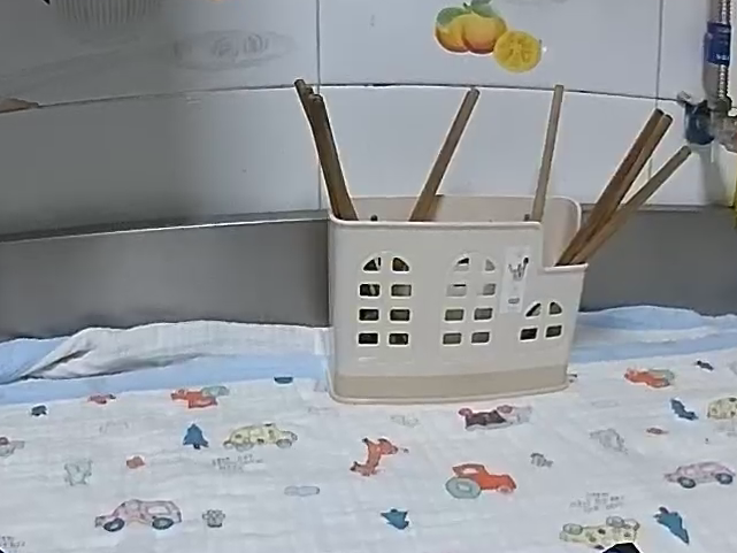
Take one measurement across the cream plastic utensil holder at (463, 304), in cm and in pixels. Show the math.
Actual size ≈ 15.5 cm
Edges: (457, 197), (458, 399)
Size in the image = √((458 − 457)² + (399 − 197)²) = 202 px
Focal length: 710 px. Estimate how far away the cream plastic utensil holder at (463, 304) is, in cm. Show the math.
Depth = focal length × actual size / size in the image = 710 × 15.5 / 202 = 54.5 cm
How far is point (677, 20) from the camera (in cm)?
56.0
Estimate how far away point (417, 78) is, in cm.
56.5
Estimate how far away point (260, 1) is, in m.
0.520
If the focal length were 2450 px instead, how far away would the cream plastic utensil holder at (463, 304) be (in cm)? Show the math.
Depth = focal length × actual size / size in the image = 2450 × 15.5 / 202 = 188.0 cm
